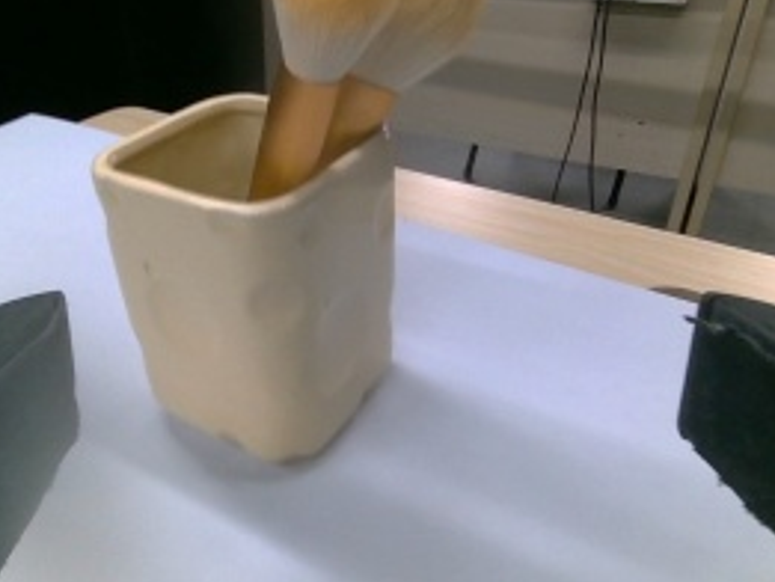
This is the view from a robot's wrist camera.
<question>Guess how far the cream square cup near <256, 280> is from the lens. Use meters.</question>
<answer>Close to 0.18 meters.</answer>
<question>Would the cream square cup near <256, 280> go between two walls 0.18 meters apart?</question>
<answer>Yes.</answer>
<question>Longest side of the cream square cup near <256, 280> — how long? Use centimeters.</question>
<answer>I'd put the cream square cup near <256, 280> at 14 centimeters.</answer>
